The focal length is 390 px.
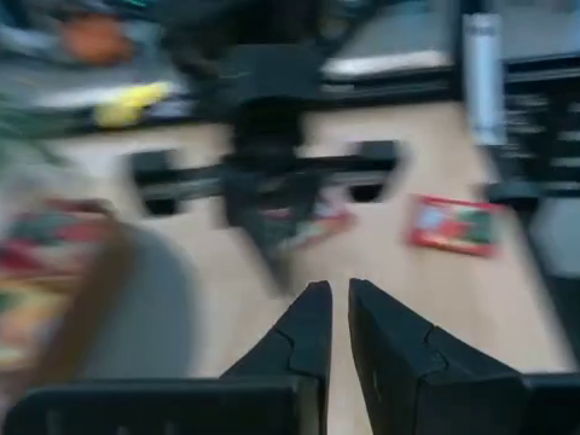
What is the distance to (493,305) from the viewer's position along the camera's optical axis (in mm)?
289

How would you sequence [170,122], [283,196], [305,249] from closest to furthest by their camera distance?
[283,196], [305,249], [170,122]

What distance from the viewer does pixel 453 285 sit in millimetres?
307

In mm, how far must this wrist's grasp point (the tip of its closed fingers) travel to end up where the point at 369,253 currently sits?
244

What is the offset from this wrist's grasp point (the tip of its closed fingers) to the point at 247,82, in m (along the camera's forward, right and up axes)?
(0.103, -0.036, 0.093)

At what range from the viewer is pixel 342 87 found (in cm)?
55.3

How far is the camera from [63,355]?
298mm

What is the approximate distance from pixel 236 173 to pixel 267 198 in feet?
0.08

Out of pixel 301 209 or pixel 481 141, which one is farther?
pixel 481 141

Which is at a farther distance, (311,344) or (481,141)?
(481,141)

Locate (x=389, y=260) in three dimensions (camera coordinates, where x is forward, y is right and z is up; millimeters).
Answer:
(336, 86, -37)

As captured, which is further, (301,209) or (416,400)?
(301,209)

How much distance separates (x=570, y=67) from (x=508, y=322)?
0.39 metres

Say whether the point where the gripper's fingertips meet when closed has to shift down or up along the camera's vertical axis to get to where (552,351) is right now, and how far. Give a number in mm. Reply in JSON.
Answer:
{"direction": "down", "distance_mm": 70}

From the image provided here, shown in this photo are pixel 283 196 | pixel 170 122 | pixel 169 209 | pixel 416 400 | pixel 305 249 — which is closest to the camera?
pixel 416 400

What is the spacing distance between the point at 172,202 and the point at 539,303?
0.28m

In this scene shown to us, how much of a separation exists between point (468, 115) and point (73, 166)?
20.83 inches

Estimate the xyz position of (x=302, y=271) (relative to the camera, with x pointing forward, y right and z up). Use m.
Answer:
(0.344, 0.011, -0.047)

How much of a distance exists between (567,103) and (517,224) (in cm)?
26.0

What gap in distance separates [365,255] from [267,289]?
0.298 feet

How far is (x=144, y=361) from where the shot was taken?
30.4 cm

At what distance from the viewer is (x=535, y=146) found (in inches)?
21.06

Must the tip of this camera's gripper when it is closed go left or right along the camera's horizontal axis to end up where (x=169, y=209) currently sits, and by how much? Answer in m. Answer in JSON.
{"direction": "left", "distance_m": 0.098}

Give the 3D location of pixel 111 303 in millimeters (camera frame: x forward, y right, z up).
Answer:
(353, -160, -78)

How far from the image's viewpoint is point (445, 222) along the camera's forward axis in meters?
0.35

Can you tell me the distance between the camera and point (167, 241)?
40.3 cm

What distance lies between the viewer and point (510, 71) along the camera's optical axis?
0.49 metres
